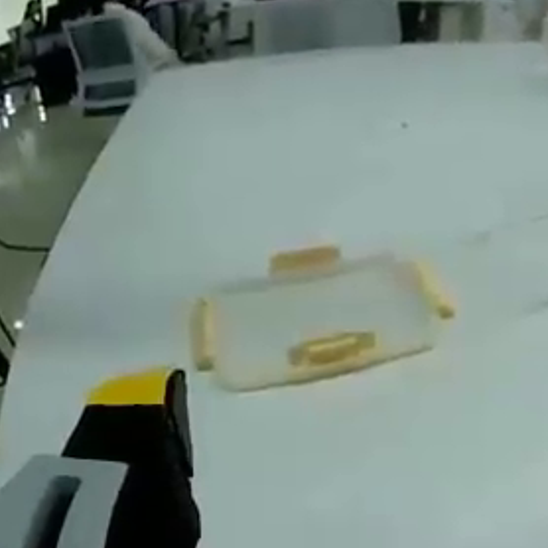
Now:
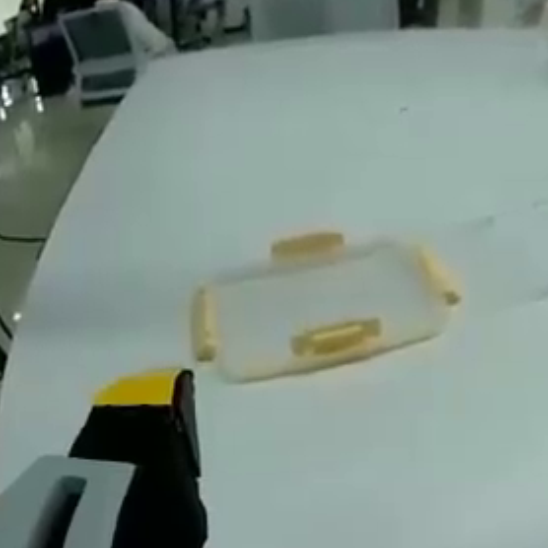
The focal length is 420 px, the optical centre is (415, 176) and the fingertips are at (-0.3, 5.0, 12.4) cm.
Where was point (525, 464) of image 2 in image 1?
[519, 473]
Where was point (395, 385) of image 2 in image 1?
[390, 395]
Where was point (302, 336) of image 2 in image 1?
[298, 347]
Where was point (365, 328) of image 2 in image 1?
[360, 340]
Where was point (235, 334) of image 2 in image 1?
[233, 345]
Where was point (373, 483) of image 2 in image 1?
[366, 491]
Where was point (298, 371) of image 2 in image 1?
[295, 381]
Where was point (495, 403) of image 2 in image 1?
[489, 414]
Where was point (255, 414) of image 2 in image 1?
[252, 423]
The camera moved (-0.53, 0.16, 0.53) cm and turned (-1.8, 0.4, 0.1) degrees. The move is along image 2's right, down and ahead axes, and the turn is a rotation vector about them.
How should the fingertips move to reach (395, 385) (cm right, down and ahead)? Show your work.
Same point in image 1: (390, 395)
Lens distortion: too large to triangulate
Depth ≈ 25.3 cm
Right of the camera ≈ -1.3 cm
Down from the camera ≈ 13.8 cm
Offset = (right, down, depth) - fingertips = (-1.3, 13.8, 25.3) - (-0.3, 5.0, 12.4) = (-1.0, 8.8, 12.9) cm
Would closing now pinch that exact spot? no
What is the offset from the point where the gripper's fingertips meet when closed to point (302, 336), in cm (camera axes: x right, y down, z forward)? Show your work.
Same point in image 1: (298, 347)
Lens distortion: too large to triangulate
Depth ≈ 24.7 cm
Right of the camera ≈ -7.2 cm
Down from the camera ≈ 10.2 cm
Offset = (right, down, depth) - fingertips = (-7.2, 10.2, 24.7) - (-0.3, 5.0, 12.4) = (-6.9, 5.2, 12.3) cm
Would closing now pinch that exact spot? no
